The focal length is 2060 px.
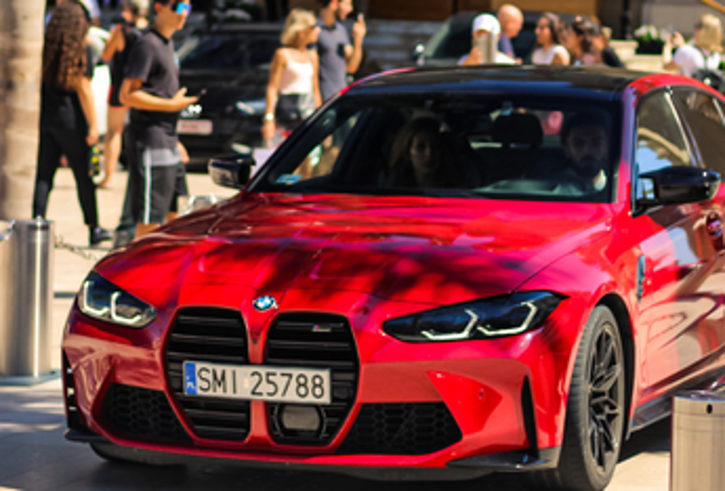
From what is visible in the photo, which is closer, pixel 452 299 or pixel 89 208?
pixel 452 299

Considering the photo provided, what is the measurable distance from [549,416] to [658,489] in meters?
0.87

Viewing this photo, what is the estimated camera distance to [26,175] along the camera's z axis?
12691mm

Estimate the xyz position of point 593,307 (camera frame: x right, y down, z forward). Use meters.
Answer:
(0.83, 0.22, 7.37)

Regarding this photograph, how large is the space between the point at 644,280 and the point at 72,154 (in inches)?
298

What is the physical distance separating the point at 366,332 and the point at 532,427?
0.67m

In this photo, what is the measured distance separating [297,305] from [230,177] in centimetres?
184

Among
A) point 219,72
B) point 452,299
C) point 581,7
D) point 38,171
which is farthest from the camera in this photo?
point 581,7

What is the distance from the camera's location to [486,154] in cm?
845

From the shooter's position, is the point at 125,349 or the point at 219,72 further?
the point at 219,72

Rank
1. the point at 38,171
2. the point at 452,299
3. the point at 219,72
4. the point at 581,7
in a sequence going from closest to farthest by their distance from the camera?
the point at 452,299
the point at 38,171
the point at 219,72
the point at 581,7

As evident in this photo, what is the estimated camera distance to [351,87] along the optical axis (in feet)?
29.5

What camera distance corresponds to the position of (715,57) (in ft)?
67.5

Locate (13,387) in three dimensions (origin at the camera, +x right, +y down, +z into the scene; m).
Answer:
(-1.66, 0.67, 9.76)

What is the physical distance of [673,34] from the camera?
24484 mm

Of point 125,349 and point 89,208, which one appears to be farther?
point 89,208

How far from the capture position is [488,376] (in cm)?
704

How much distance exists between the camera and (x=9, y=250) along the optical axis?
31.9 ft

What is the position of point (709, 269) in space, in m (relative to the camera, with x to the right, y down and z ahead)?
(1.45, 0.10, 8.59)

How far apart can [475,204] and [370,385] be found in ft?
4.23

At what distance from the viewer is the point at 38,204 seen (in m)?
14.7

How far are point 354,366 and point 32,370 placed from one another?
3.27 m

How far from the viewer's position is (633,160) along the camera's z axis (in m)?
8.30
